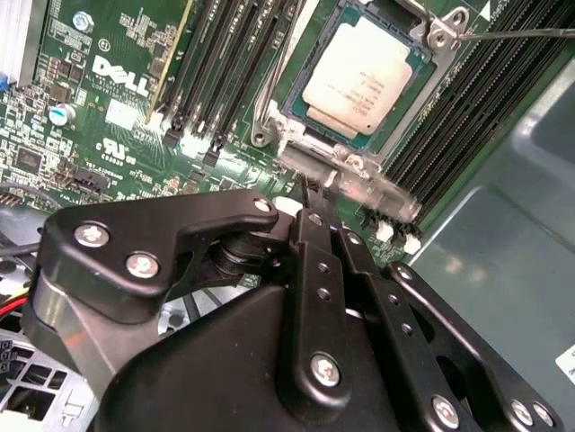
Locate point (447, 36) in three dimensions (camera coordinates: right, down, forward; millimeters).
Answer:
(74, -81, 162)

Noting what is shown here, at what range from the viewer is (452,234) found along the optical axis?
20.5cm

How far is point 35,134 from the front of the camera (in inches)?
7.00

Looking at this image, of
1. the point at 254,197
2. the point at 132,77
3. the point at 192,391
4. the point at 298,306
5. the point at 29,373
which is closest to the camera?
the point at 192,391

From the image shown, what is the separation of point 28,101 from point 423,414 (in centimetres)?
20.4

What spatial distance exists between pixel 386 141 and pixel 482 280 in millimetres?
85

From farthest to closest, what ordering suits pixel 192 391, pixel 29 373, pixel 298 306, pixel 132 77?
pixel 29 373 > pixel 132 77 > pixel 298 306 > pixel 192 391

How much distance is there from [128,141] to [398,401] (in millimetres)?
170

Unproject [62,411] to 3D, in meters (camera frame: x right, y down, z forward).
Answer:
(-0.116, 0.103, 0.182)

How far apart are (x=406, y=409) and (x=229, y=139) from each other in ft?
0.489

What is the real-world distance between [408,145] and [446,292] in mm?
82

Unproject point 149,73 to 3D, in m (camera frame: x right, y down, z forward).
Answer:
(-0.065, -0.066, 0.167)

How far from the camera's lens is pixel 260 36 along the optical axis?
0.160 m

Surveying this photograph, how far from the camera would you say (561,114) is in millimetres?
174

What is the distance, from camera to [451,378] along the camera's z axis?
102mm

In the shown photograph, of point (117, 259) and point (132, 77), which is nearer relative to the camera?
point (117, 259)

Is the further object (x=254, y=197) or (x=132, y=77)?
(x=132, y=77)

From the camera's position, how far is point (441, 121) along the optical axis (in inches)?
7.33

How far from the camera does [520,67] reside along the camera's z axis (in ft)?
0.574

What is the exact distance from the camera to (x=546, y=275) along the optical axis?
147mm

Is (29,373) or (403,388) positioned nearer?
(403,388)

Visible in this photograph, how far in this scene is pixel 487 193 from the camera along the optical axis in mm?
193
